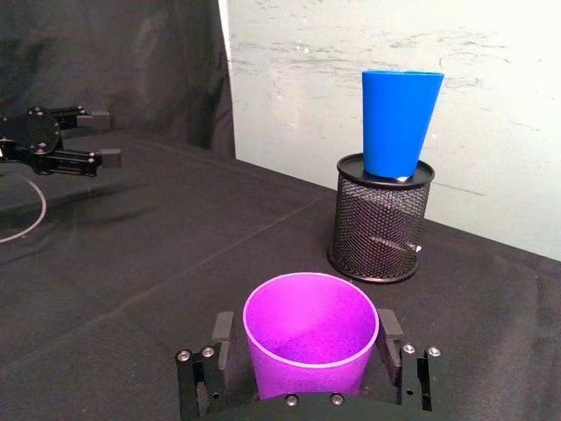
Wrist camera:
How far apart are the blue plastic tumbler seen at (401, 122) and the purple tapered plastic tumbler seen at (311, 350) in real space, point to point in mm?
about 178 mm

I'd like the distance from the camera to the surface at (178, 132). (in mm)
about 951 mm

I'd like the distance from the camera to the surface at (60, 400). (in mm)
about 210 mm

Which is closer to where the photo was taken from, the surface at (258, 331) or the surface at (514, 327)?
the surface at (258, 331)

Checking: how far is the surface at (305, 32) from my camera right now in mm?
about 781 mm

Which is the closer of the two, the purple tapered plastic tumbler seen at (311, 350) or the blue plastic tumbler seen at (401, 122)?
the purple tapered plastic tumbler

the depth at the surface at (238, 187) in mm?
about 525 mm

